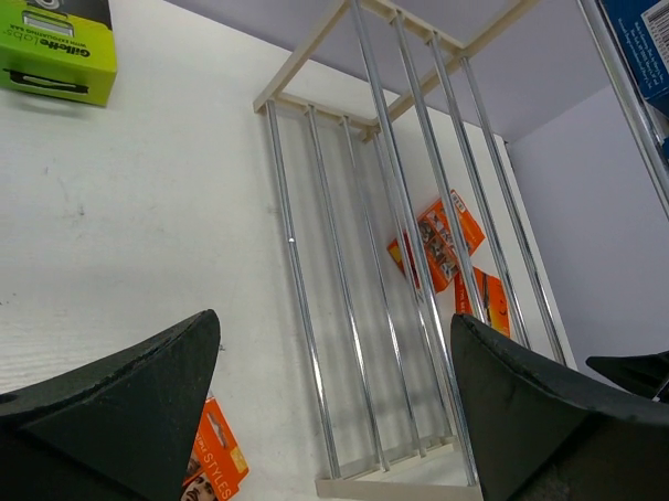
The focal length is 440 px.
- the orange box at (216, 468) left/right of gripper: Left
- the blue box at (660, 32) L/R: Right
- tool tip to the blue box at (660, 32) along axis: 14.6 cm
